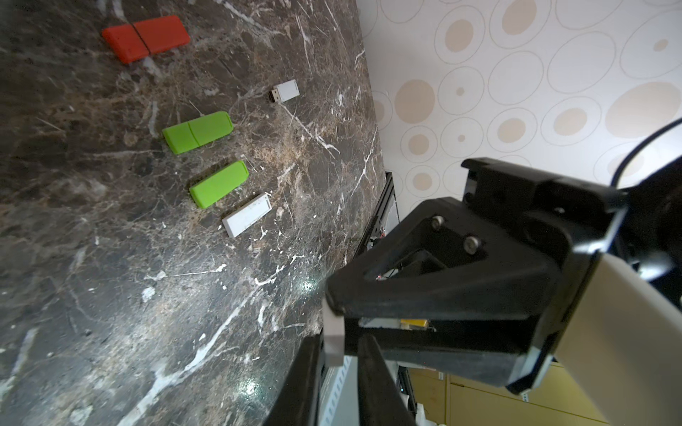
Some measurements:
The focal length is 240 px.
Depth-wise, of the surface at x=501, y=254 and the surface at x=122, y=311, the nearer is the surface at x=501, y=254.
The surface at x=389, y=77 lies at roughly 641 millimeters from the camera.
When the surface at x=543, y=234 and the surface at x=225, y=327 are compared by distance to the camera, the closer is the surface at x=543, y=234.
From the lens, the surface at x=479, y=118 is about 615 millimeters away.
Taking depth into account, the surface at x=501, y=254 and the surface at x=225, y=327 are 221 millimeters apart.
